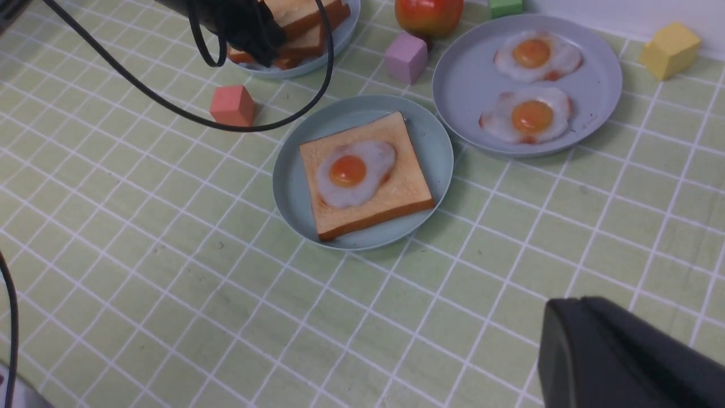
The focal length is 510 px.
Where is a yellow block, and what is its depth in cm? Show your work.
Pixel: (668, 55)
Endpoints: (655, 35), (687, 67)
Size in the image = sqrt((687 - 655)**2 + (67 - 35)**2) = 45 px
Physical size ~ 4.6 cm
Depth = focal length * physical size / size in the image = 510 * 4.6 / 45 = 52.1 cm
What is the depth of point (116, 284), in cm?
52.7
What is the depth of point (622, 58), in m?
0.538
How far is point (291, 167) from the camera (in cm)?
54.9
